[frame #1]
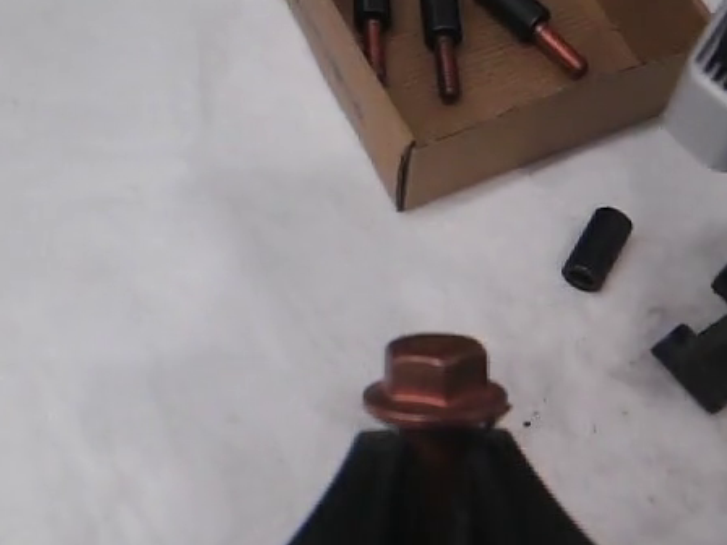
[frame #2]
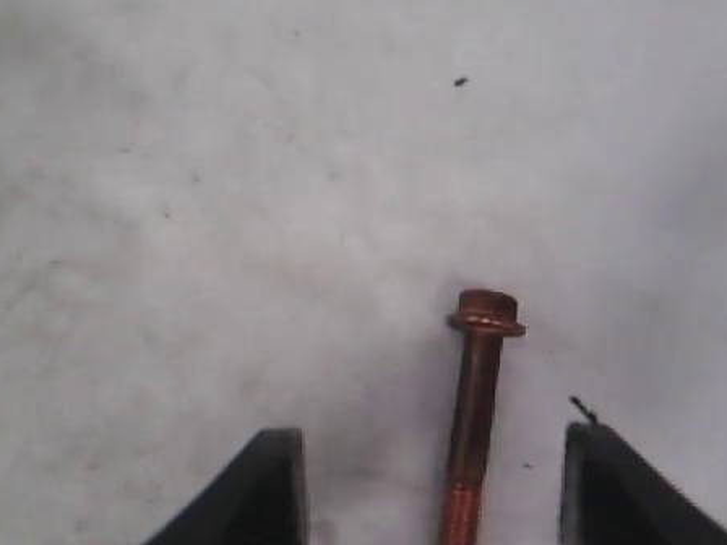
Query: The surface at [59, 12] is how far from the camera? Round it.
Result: around 22cm
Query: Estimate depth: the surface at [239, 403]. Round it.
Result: around 20cm
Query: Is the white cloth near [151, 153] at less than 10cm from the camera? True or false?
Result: false
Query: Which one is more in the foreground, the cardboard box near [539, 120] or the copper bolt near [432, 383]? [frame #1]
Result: the copper bolt
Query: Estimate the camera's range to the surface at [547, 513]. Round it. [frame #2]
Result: around 21cm
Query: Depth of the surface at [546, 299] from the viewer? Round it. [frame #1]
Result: around 33cm
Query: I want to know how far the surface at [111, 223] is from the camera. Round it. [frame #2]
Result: around 21cm
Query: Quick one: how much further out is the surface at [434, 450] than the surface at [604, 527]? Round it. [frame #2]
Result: around 11cm
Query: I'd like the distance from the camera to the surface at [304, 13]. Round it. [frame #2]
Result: around 24cm
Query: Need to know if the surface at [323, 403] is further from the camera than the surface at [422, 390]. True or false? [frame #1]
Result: true
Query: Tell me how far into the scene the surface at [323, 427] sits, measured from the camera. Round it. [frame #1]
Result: around 30cm
